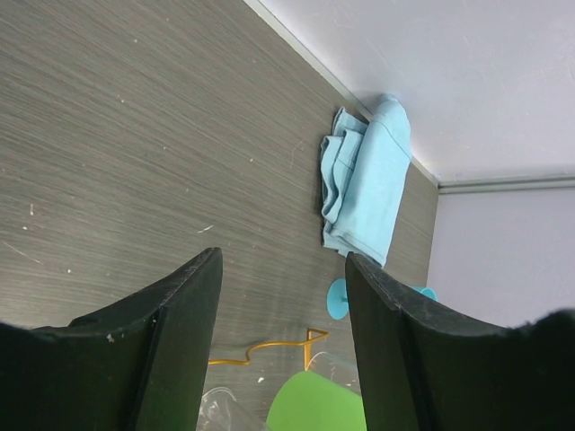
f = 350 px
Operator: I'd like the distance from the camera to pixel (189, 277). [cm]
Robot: About 10.8 cm
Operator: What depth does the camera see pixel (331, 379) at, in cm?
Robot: About 63.2 cm
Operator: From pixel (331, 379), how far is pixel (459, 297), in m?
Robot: About 0.458 m
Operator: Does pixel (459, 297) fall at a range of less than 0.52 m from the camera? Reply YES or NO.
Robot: NO
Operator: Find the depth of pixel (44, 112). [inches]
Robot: About 13.0 in
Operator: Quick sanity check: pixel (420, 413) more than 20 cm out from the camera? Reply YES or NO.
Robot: NO
